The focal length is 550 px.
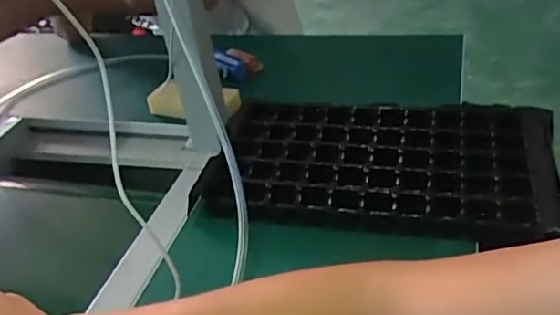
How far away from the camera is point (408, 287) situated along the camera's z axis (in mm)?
318

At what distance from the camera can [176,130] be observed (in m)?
0.755

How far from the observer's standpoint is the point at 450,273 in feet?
1.032

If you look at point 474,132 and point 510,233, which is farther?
point 474,132

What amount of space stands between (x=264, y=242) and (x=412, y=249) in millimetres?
149

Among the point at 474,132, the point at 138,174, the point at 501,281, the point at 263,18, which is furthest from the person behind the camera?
the point at 263,18

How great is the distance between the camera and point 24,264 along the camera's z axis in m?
0.931

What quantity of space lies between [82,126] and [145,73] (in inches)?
5.14

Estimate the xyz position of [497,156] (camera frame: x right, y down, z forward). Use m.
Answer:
(0.228, -0.001, 0.574)

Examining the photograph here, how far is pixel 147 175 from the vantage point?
742 millimetres

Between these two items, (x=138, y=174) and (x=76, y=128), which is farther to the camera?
(x=76, y=128)

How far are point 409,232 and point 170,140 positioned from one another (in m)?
0.374

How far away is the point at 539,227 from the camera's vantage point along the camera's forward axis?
0.496m

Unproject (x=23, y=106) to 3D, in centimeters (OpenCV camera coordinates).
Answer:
(-39.0, -7.8, 84.6)

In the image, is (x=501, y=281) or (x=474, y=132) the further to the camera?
(x=474, y=132)

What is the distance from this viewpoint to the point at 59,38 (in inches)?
41.03

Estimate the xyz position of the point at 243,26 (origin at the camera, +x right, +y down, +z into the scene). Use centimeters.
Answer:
(-7.6, -27.6, 116.3)

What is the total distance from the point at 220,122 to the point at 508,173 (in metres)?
0.295

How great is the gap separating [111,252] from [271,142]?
351mm

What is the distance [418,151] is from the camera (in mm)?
597

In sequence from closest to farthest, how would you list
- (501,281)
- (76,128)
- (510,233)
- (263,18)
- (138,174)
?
1. (501,281)
2. (510,233)
3. (138,174)
4. (76,128)
5. (263,18)

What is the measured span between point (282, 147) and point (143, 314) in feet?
0.944

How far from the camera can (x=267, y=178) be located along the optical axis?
1.941 ft
